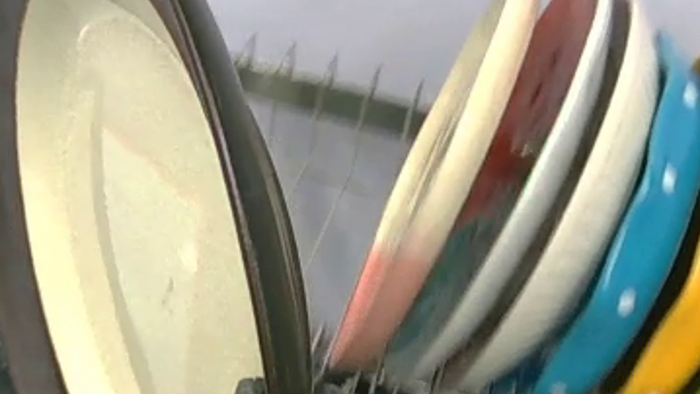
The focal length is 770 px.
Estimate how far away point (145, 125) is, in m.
0.205
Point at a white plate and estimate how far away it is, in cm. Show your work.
Location: (552, 293)
Edge pixels: (496, 378), (652, 31)
Size in pixels = √((652 − 496)² + (378 − 31)²) = 380 px
Real size ≈ 15.2 cm
Depth = focal length × real size ÷ size in pixels = 770 × 15.2 ÷ 380 = 30.8 cm
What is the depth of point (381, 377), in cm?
36.6
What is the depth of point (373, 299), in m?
0.324
